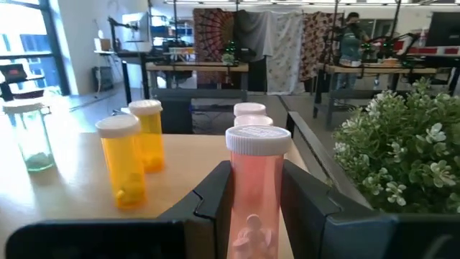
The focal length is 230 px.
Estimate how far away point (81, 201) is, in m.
0.178
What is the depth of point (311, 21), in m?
4.409
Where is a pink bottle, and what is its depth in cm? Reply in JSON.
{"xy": [257, 143], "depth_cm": 8.6}
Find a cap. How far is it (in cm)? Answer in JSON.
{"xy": [144, 107], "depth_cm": 19.4}
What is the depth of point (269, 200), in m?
0.094
